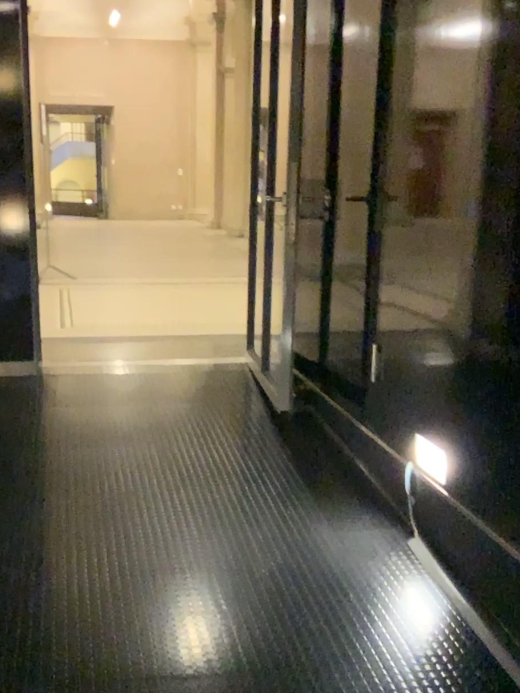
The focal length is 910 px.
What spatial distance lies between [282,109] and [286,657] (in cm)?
258

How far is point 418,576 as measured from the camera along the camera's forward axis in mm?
3091

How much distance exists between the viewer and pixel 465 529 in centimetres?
304

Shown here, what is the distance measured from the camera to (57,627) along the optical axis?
267 cm

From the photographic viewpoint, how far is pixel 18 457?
4051 mm

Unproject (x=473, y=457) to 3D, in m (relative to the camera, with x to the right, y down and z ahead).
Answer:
(0.76, 0.40, 3.27)

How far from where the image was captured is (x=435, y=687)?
8.14ft

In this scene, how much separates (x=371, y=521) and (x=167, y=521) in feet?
2.64

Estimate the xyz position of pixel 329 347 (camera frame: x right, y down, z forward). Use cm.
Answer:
(33, 0, 437)

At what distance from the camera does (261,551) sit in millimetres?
3235

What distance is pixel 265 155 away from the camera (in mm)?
4298

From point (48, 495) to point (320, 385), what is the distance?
143 centimetres

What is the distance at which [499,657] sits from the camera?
8.64 feet

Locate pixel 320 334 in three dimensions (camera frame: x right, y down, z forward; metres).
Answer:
(0.29, -0.06, 4.37)

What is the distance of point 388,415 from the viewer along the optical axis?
3.86 m
